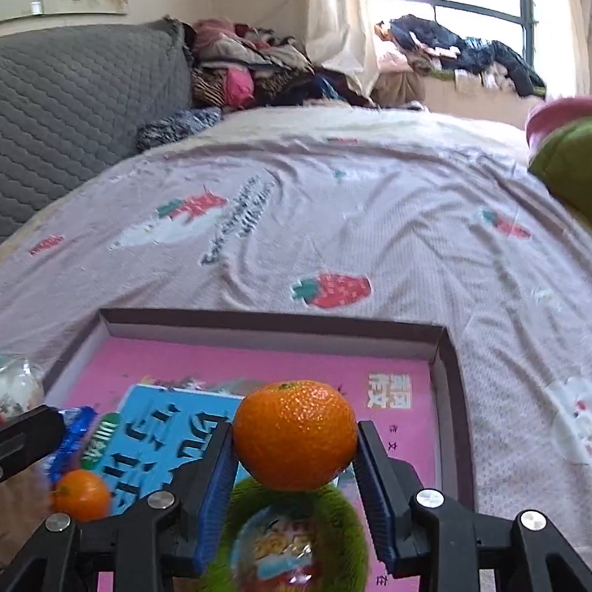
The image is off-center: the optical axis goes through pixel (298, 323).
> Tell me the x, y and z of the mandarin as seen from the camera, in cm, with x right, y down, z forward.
(-0.1, 2.8, 9.9)
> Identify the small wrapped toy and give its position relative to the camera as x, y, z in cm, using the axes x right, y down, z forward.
(-0.6, 8.8, 11.5)
